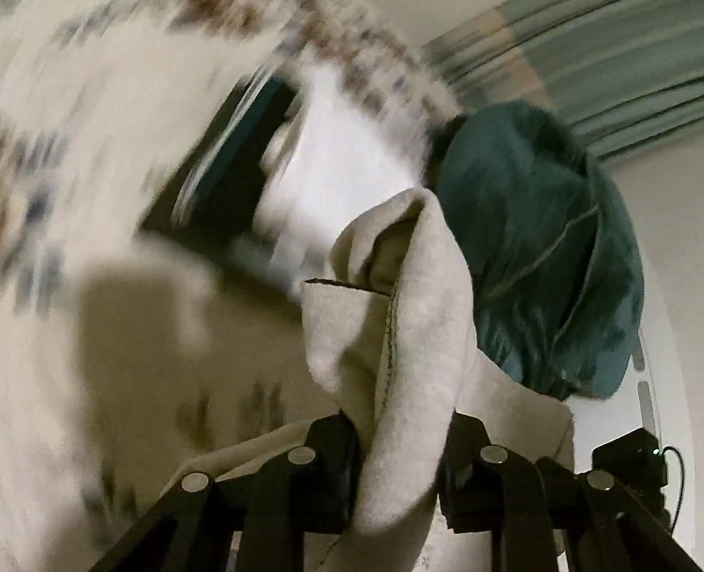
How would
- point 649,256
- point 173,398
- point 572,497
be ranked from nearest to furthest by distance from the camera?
point 572,497 < point 173,398 < point 649,256

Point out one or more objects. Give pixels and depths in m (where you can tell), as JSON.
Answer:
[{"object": "dark green garment", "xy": [541, 249], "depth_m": 0.664}, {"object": "beige garment", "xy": [391, 330]}, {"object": "flower-patterned bed cover", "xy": [46, 192]}]

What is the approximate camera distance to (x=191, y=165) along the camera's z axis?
1.039 ft

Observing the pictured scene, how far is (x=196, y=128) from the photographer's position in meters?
0.330

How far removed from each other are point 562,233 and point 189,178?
71.9cm

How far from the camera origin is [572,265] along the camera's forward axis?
2.315ft

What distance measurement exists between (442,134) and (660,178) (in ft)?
3.739

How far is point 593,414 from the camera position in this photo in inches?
32.28

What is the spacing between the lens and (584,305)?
2.341 ft

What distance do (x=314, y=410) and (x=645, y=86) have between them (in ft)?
5.608

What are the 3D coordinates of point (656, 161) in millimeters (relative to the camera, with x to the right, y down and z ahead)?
(1381, -602, 1095)

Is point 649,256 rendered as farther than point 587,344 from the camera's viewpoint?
Yes

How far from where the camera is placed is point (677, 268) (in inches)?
33.60

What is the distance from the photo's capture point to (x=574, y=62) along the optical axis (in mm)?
978

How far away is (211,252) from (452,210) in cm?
54.2

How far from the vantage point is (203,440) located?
0.260 m

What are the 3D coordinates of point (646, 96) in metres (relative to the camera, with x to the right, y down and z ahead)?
(1.230, -0.844, 0.950)
